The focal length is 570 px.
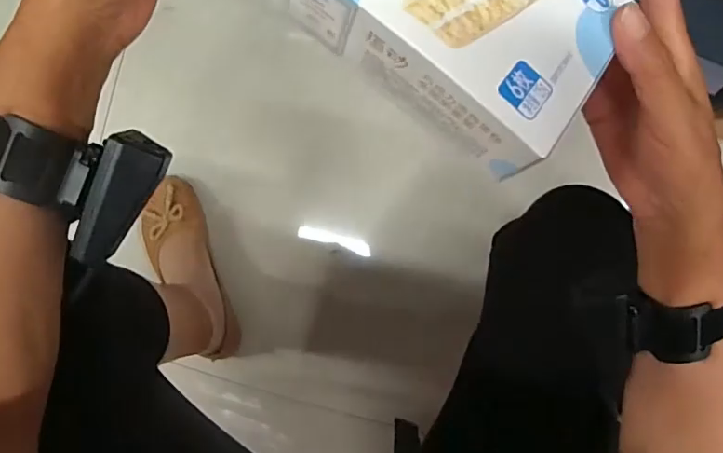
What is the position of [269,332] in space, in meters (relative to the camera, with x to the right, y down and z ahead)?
(-0.125, 0.145, 0.767)

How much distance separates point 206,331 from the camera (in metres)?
0.66

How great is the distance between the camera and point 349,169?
771mm

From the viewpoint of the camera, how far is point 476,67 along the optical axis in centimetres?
22.5

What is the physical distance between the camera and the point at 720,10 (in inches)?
21.97

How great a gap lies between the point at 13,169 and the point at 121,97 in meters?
0.59

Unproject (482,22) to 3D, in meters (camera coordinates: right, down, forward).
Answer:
(0.052, -0.085, 0.227)

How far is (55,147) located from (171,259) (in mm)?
493

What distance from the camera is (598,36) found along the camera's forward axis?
0.24 m

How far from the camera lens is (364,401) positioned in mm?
779

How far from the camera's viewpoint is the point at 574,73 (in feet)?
0.77

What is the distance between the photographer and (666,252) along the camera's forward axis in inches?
11.59

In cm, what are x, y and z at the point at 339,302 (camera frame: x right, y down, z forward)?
(-2.9, 10.0, 75.7)

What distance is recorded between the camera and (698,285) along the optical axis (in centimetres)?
28.4

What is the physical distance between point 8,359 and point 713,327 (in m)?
0.38
